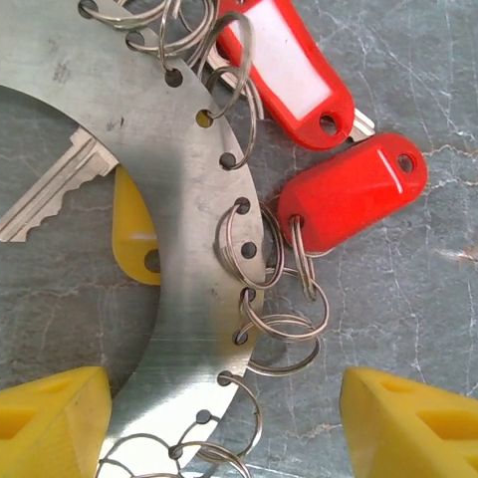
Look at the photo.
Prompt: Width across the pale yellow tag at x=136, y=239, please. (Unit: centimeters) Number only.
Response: 1

